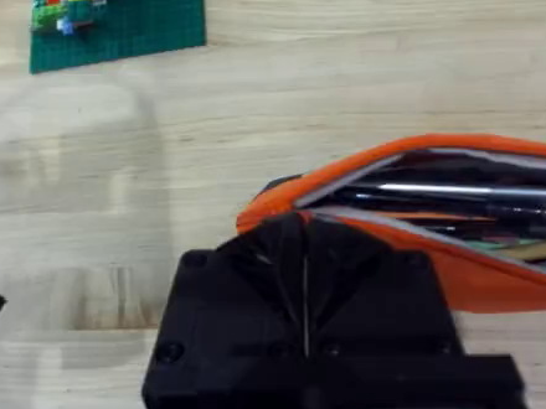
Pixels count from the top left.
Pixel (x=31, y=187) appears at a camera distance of 15 inches.
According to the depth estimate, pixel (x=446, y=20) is 14 inches from the camera.
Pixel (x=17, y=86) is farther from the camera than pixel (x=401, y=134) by 3 inches.
